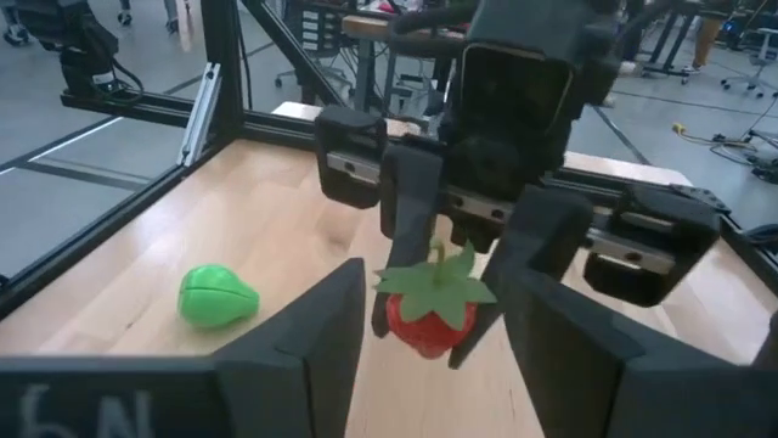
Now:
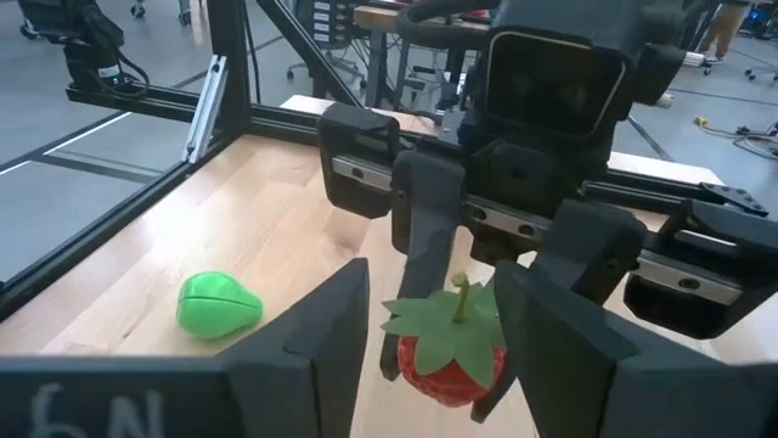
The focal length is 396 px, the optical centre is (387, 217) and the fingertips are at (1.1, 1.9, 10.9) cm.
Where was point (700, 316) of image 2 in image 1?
[643, 288]
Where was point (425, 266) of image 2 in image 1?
[409, 242]
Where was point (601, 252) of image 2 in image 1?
[557, 230]
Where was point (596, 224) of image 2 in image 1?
[553, 206]
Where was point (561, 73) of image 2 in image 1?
[522, 79]
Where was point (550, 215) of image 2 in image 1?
[514, 199]
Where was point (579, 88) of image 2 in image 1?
[538, 92]
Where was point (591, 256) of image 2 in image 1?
[549, 234]
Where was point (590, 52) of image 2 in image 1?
[543, 62]
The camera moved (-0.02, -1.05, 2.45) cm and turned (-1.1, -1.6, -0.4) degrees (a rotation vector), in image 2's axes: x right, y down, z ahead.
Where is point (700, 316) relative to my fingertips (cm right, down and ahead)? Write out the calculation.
Match in image 1: (643, 288)
Lens distortion: small
With the camera's turn undone = (643, 288) rotated by (1.1, 1.6, 0.4) degrees = (658, 283)
Disparity in x = 658 - 700 = -42 px
Pixels from centre = 658 - 387 = 271 px
Depth = (focal length * move right - pixels from centre * move ahead) / disparity = (396 * (-0.02) - 271 * 2.45) / (-42) = (-7.92 - 663.95) / (-42) = -671.87 / (-42) = 16.0 cm
Right of the camera ~ 12.9 cm
Down from the camera ~ 4.1 cm
From the fingertips = (right, down, depth) - fingertips = (12.9, 4.1, 16.0) - (1.1, 1.9, 10.9) = (11.8, 2.2, 5.1) cm
Between the fingers? no
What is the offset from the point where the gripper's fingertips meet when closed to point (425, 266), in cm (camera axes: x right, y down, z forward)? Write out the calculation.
Match in image 1: (409, 242)
Lens distortion: small
With the camera's turn undone = (409, 242) rotated by (1.1, 1.6, 0.4) degrees = (420, 235)
Disparity in y = 235 - 266 = -31 px
Pixels from centre = 235 - 217 = 18 px
Depth = (focal length * move down - pixels from centre * move ahead) / disparity = (396 * (-1.05) - 18 * 2.45) / (-31) = (-415.8 - 44.1) / (-31) = -459.9 / (-31) = 14.8 cm
Right of the camera = (x - centre x) * depth / focal length = (425 - 387) * 14.8 / 396 = 1.4 cm
Down from the camera = (y - centre y) * depth / focal length = (266 - 217) * 14.8 / 396 = 1.8 cm
From the fingertips = (right, down, depth) - fingertips = (1.4, 1.8, 14.8) - (1.1, 1.9, 10.9) = (0.3, -0.1, 3.9) cm
Between the fingers? no
